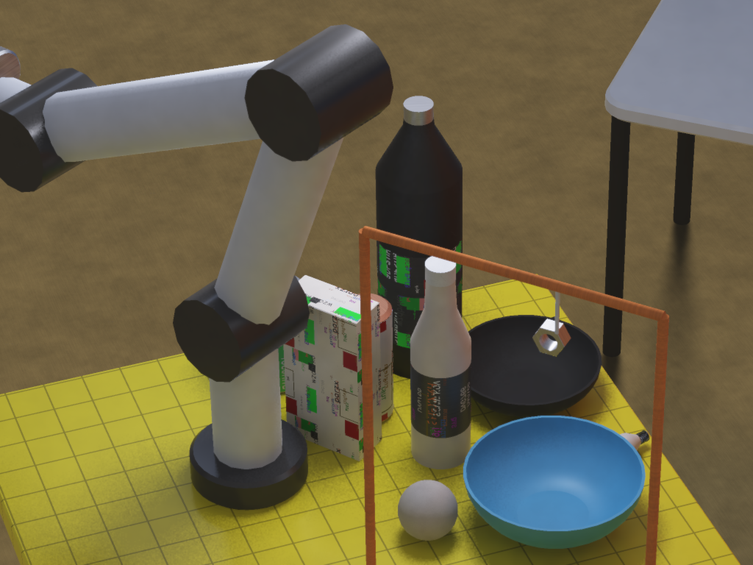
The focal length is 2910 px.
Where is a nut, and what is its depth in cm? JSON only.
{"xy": [548, 343], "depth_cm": 244.2}
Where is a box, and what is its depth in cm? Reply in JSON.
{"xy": [332, 371], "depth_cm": 288.2}
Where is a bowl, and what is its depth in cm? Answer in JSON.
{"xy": [527, 371], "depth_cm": 303.9}
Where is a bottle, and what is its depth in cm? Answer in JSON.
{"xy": [417, 214], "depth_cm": 291.5}
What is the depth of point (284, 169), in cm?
259.8
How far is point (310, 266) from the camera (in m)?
4.68
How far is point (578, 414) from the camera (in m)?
2.98
